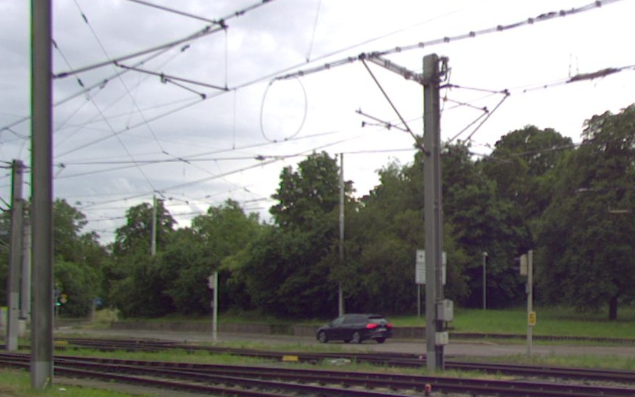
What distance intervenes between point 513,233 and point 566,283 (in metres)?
15.1

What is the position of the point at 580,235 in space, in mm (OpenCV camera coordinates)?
(13736, 1760, 38710)

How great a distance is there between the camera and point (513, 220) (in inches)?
2157

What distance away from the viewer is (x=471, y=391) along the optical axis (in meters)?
13.4

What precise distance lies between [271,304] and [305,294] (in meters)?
2.49

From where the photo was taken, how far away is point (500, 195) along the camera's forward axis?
58.9 meters

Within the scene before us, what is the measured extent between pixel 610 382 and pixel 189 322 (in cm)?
4707

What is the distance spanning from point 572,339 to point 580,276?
508 cm

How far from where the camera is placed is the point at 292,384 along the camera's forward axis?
16717 millimetres

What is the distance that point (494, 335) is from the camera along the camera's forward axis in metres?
35.8

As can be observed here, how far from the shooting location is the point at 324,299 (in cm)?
4867

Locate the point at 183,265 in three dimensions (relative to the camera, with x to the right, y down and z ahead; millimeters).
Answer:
(-9689, 4949, 59902)

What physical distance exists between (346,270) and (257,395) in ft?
107

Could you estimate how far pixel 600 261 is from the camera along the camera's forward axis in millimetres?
37772

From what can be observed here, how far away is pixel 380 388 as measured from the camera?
591 inches

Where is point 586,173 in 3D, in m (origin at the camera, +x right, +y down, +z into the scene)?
(14.56, -1.46, 40.32)

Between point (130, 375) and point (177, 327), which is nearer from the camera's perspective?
point (130, 375)

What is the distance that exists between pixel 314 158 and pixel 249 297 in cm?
1391

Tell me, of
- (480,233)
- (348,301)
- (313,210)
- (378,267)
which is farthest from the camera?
(313,210)

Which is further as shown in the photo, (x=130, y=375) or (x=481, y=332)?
(x=481, y=332)

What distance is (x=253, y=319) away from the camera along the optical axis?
54801 millimetres

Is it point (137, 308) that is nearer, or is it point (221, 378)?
point (221, 378)

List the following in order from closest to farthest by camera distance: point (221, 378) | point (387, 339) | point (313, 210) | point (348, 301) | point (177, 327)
point (221, 378), point (387, 339), point (348, 301), point (177, 327), point (313, 210)
